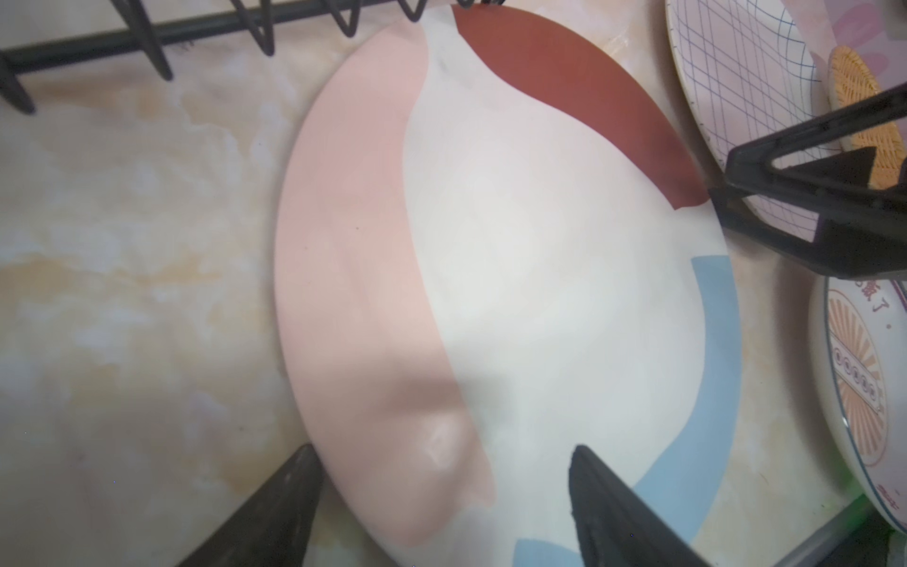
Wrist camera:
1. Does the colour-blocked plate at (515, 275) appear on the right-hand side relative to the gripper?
yes
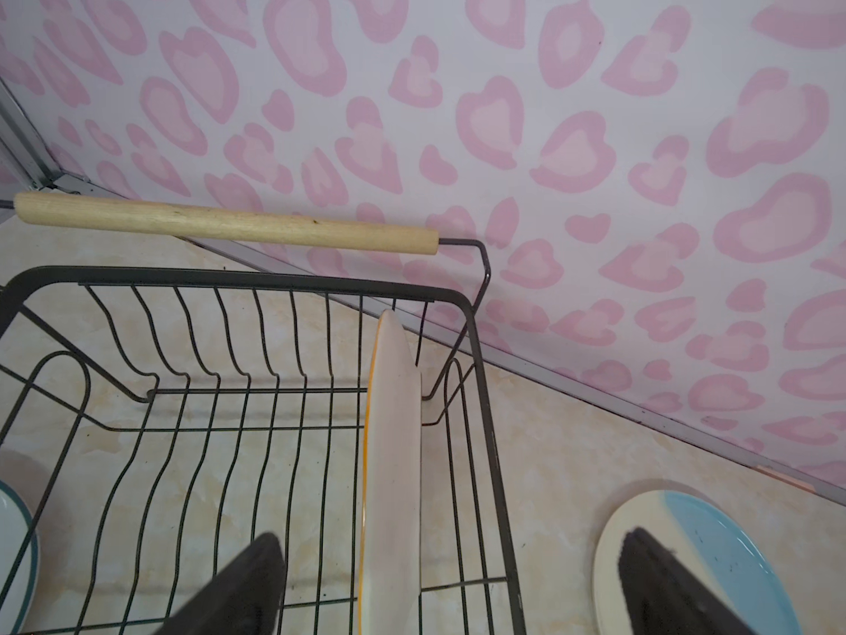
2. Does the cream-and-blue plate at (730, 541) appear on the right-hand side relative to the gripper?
yes
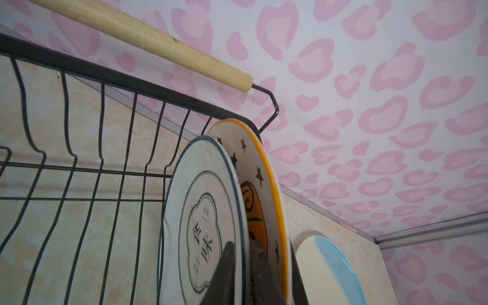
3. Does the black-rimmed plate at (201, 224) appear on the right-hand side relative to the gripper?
no
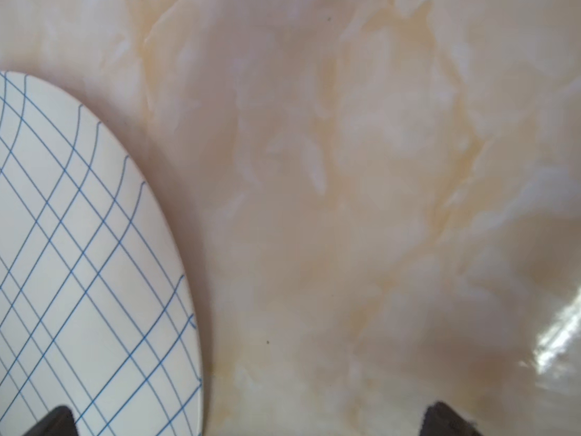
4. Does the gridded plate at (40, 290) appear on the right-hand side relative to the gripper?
no
